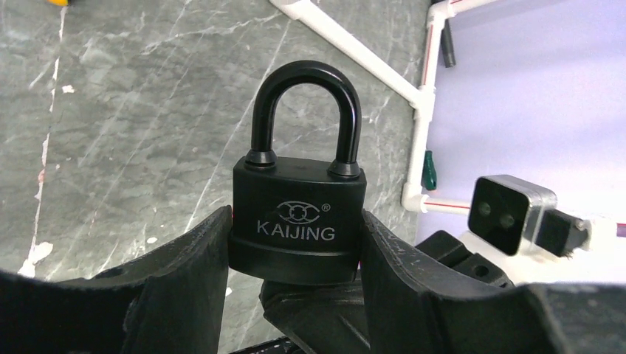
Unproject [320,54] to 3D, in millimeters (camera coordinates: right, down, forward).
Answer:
(11, -168, 431)

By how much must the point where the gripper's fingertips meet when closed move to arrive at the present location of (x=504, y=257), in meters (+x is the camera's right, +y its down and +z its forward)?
(0.124, 0.031, 0.044)

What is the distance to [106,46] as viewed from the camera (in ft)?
0.855

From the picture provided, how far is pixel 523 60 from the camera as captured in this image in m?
0.595

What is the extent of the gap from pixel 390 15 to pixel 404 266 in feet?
1.841

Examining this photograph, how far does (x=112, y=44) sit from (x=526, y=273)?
34.4 cm

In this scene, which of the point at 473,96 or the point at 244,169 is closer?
the point at 244,169

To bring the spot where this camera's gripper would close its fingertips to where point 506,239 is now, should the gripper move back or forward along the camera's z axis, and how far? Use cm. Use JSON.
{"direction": "forward", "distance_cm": 4.5}

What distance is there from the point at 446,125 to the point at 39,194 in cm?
68.2

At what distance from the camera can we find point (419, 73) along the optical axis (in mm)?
623

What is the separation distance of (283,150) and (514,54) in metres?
0.513

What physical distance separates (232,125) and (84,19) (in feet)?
0.494

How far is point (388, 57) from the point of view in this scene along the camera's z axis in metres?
0.546

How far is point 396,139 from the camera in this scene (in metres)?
0.579

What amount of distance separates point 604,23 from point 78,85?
0.738 m

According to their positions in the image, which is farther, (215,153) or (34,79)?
(215,153)

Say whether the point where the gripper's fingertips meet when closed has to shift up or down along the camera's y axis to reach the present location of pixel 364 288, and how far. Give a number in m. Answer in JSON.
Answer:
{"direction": "down", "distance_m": 0.025}

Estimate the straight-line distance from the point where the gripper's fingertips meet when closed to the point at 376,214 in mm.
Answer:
419

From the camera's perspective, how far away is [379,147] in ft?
1.784

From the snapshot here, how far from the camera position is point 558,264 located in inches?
7.05

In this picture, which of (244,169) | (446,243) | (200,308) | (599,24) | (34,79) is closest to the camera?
(200,308)

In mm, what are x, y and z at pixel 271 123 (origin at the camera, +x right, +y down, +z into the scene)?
(-15, -21, 119)

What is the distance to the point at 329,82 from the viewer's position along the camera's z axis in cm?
11.0

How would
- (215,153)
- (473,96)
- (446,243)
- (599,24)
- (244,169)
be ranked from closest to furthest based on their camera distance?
(244,169) < (446,243) < (215,153) < (599,24) < (473,96)

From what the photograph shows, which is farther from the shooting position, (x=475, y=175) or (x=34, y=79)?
(x=475, y=175)

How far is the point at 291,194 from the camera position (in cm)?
11.9

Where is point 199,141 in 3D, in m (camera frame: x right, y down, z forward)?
(-0.114, -0.037, 0.322)
